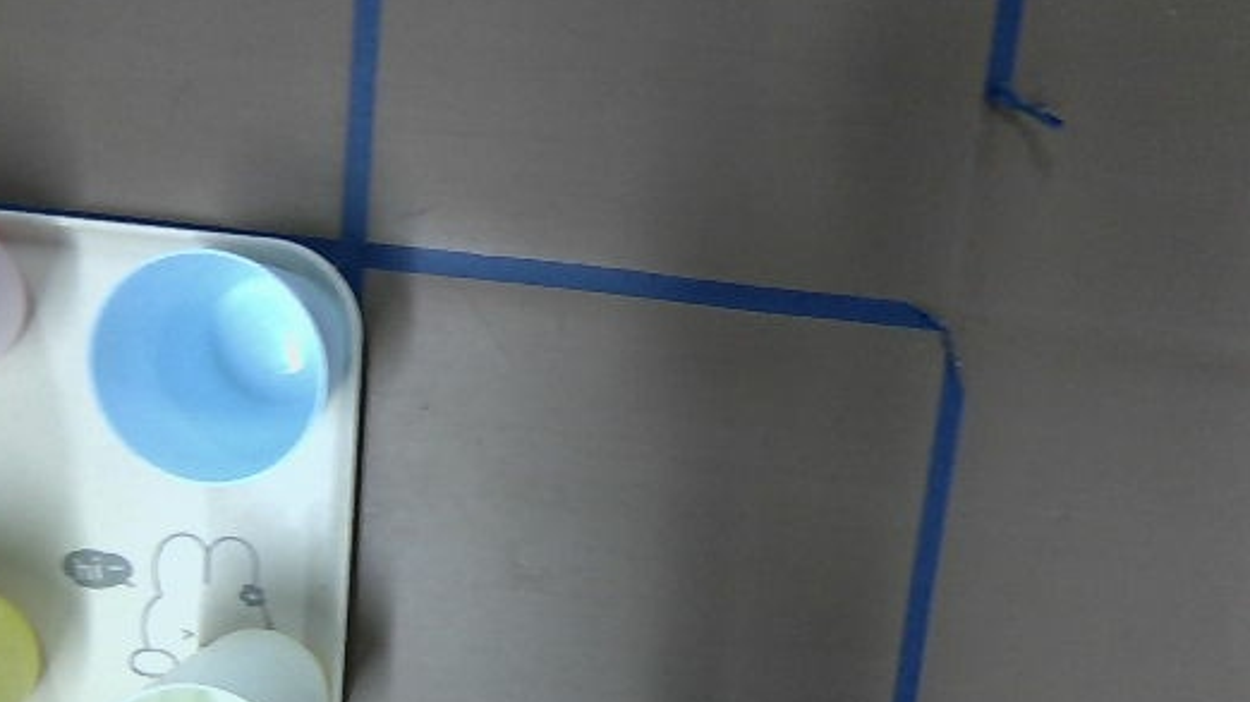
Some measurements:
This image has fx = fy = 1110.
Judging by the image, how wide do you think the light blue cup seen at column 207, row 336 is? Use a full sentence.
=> Width-wise, the light blue cup seen at column 207, row 336 comes in at 85 mm.
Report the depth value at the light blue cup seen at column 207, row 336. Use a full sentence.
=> In camera coordinates, the light blue cup seen at column 207, row 336 has a depth of 424 mm.
